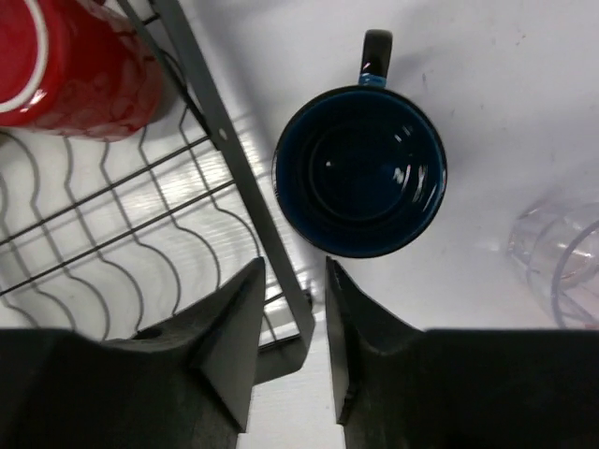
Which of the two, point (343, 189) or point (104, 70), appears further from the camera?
point (343, 189)

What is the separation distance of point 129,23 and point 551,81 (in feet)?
0.919

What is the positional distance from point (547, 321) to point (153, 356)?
0.304 meters

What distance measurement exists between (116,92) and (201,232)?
0.119 metres

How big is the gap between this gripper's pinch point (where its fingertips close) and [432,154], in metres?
0.095

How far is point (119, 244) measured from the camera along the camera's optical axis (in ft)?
1.012

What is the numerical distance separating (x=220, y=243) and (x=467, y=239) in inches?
7.45

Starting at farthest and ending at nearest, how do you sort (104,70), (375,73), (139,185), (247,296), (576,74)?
1. (139,185)
2. (576,74)
3. (104,70)
4. (375,73)
5. (247,296)

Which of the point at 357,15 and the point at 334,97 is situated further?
the point at 357,15

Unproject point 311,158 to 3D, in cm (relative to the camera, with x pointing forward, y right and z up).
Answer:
(26.3, 0.3, 4.6)

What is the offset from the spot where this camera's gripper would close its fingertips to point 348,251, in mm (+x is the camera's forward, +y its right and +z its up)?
(49, 28, 3)

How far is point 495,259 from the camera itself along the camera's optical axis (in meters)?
0.268

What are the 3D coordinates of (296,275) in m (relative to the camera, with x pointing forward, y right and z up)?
(0.285, -0.008, -0.041)

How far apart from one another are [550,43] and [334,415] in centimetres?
27.5

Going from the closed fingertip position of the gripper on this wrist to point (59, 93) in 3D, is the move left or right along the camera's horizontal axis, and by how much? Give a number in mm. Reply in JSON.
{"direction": "left", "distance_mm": 121}

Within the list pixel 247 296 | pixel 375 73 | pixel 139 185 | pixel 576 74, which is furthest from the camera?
pixel 139 185

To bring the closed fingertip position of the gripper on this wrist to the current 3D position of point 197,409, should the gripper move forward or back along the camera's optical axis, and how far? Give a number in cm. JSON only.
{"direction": "back", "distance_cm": 8.6}

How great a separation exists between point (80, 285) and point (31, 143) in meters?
0.126

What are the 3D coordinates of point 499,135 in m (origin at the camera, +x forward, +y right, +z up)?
(0.253, 0.134, 0.061)

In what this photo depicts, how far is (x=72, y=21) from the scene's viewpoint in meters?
0.183

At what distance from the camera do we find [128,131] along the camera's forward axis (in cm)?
25.9

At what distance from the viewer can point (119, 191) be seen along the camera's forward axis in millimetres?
298

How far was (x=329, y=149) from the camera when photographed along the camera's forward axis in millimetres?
264

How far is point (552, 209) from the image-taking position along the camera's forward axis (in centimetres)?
25.4

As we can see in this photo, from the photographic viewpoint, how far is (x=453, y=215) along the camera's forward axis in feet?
0.875

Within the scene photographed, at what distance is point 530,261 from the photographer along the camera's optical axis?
0.237 m

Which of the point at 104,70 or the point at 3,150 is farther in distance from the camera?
the point at 3,150
